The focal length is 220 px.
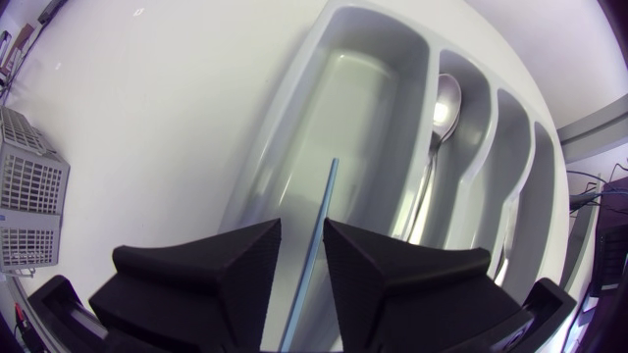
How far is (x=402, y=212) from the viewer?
10.9 cm

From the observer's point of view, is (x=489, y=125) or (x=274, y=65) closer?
(x=489, y=125)

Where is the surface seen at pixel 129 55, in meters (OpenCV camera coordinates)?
(-0.216, -0.135, 0.184)

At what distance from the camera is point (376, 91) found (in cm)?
18.0

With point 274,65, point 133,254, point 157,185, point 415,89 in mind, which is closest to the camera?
point 133,254

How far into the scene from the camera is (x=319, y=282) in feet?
0.480

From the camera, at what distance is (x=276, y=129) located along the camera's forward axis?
114 millimetres

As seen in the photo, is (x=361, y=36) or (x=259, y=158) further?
(x=361, y=36)

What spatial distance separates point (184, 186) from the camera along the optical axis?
15.8 cm

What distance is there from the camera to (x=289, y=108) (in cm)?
12.1

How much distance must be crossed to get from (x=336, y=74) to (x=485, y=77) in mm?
134

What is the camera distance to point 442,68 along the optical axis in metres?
0.150

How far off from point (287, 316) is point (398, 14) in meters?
0.248

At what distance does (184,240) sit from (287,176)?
0.318ft

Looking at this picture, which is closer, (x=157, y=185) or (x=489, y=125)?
(x=489, y=125)

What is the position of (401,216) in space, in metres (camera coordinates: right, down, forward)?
(0.051, 0.027, 0.109)

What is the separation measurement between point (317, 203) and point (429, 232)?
3.69 inches

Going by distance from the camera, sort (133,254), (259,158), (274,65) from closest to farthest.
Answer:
(133,254)
(259,158)
(274,65)

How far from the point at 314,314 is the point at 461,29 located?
0.385 meters

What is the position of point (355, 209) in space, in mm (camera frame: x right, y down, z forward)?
(37, 32, 158)

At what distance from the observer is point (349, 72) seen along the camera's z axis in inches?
7.17

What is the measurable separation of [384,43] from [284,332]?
0.246 meters

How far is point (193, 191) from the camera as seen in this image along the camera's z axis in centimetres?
15.8
